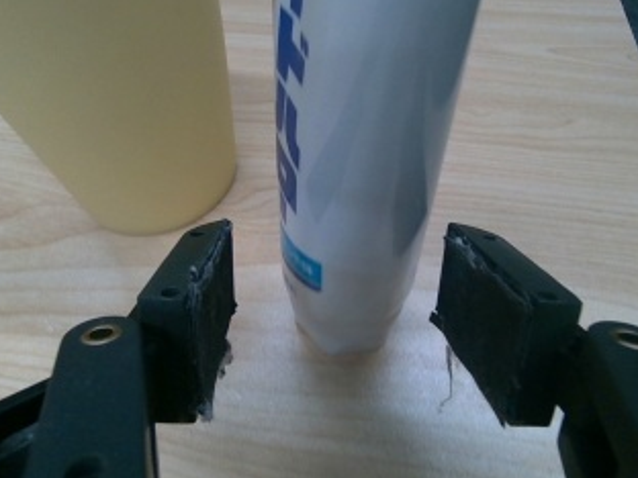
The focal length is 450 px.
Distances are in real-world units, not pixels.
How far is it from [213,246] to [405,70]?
50 mm

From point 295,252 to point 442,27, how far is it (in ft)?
0.192

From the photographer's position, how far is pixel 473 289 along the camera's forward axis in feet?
0.294

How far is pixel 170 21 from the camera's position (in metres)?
0.118

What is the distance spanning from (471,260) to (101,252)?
0.147 metres

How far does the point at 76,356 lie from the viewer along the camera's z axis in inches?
2.43

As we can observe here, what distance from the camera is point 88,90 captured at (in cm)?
11.8

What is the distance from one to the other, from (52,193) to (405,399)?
6.87 inches

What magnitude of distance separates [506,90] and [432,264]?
0.116m

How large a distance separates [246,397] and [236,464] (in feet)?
0.065

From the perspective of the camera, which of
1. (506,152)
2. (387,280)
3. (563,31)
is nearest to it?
(387,280)

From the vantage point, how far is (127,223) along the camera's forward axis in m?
0.172

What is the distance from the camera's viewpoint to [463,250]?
0.308ft

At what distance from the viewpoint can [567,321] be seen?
0.073 m

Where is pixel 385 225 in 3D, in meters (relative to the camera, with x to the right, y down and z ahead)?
(0.014, -0.003, 0.094)

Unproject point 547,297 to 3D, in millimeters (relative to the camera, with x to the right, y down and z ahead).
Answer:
(37, 10, 74)

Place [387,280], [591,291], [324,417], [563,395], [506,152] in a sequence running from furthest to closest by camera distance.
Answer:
[506,152] > [591,291] > [324,417] > [387,280] > [563,395]

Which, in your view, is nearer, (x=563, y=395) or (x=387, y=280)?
(x=563, y=395)

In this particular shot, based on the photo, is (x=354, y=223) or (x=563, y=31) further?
(x=563, y=31)

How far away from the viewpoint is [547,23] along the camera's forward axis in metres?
0.265

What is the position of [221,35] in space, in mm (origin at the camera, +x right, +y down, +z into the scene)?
(-32, -67, 146)

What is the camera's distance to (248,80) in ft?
0.795

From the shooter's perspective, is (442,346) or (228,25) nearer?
(442,346)
